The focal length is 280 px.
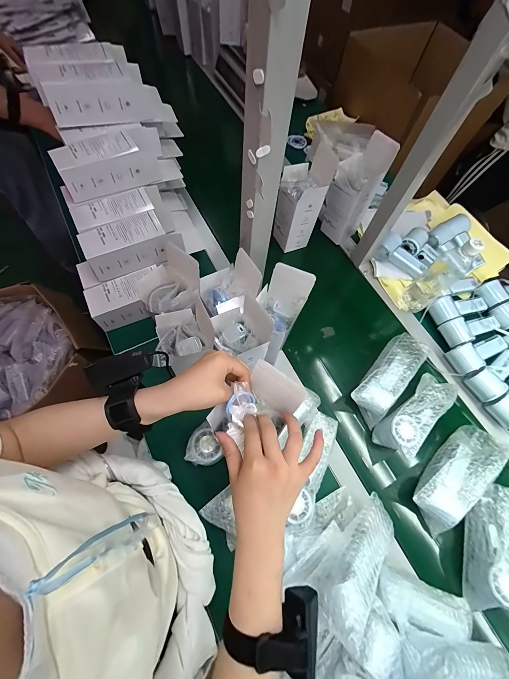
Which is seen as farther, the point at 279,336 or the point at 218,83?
the point at 218,83

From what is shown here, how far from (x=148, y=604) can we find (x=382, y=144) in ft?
2.67

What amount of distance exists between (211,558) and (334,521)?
211mm

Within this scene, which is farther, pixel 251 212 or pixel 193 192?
pixel 193 192

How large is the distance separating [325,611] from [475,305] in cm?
71.0

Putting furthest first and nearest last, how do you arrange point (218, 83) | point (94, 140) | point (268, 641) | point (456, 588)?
point (218, 83), point (94, 140), point (456, 588), point (268, 641)

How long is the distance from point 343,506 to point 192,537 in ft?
0.85

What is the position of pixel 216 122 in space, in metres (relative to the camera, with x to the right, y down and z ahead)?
(-0.166, -0.958, 1.252)

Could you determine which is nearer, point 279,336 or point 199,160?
point 279,336

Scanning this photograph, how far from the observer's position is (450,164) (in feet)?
3.56

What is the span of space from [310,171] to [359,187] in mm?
118

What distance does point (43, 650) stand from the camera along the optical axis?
0.560 feet

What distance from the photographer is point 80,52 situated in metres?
0.56

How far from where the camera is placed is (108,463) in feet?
1.38

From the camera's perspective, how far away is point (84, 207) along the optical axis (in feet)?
1.98

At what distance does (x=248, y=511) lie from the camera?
0.28 meters

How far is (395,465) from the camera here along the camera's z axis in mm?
633

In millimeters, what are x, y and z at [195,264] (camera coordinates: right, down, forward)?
(-96, -121, 460)

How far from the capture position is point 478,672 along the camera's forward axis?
1.260 feet

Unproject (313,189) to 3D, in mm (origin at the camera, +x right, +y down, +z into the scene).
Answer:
(127, -321, 609)

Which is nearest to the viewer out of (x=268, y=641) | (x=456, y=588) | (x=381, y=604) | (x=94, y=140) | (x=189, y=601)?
(x=268, y=641)

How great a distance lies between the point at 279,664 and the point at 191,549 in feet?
0.58

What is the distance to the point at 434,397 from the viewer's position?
1.855ft
